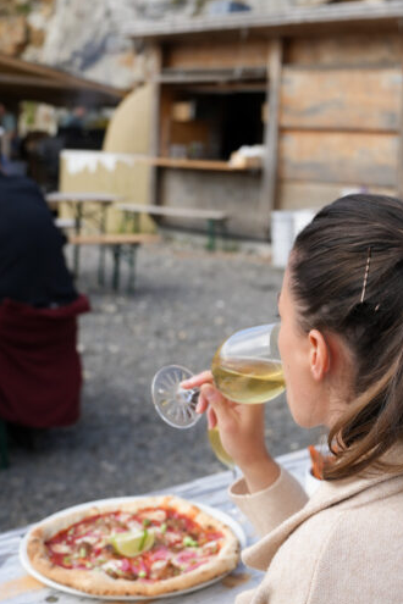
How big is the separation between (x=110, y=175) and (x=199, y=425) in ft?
32.4

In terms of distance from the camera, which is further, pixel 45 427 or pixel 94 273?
pixel 94 273

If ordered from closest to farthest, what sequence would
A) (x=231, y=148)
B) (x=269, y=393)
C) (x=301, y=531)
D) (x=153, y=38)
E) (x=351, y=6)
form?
1. (x=301, y=531)
2. (x=269, y=393)
3. (x=351, y=6)
4. (x=153, y=38)
5. (x=231, y=148)

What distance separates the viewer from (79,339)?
7879 mm

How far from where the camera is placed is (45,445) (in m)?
5.50

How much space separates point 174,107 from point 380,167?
4442 millimetres

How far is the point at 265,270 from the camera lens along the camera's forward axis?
11837 mm

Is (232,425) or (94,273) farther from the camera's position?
(94,273)

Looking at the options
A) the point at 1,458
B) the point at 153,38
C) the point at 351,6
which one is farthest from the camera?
the point at 153,38

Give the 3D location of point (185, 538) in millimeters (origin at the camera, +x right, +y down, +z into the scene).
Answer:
(-40, 593, 2154)

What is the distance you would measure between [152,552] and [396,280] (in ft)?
3.88

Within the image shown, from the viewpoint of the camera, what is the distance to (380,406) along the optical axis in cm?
117

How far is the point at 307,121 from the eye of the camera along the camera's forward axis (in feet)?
40.1

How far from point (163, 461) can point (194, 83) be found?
9.99m

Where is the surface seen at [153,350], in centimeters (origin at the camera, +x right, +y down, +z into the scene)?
(-43, 43, 756)

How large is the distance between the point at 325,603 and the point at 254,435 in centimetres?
72

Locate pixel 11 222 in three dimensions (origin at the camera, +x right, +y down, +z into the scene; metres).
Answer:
(-1.15, -0.48, 5.12)

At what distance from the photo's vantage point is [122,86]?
24.4 metres

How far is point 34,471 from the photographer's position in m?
5.08

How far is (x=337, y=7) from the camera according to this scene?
11.1 m

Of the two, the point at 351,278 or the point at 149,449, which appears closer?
the point at 351,278

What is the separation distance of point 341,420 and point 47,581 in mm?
986

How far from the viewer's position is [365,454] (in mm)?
1141
